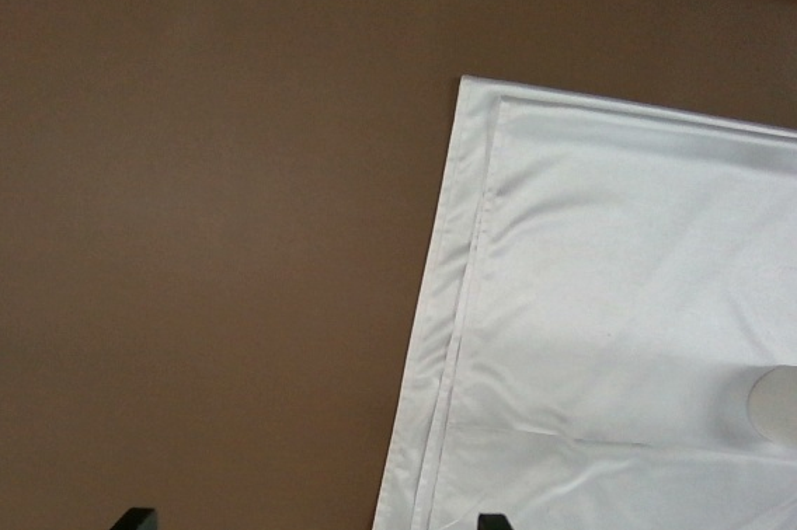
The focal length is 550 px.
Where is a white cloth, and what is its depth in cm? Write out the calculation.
Location: (608, 306)
Edges: (406, 370), (765, 370)
Span in the image = 765 - 406 = 359 px
True span ≈ 40.1 cm
Distance from the camera = focal length · true span / span in the image = 550 · 40.1 / 359 = 61.4 cm
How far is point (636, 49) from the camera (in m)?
0.562
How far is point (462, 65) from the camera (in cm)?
56.8
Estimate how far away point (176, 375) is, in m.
0.617
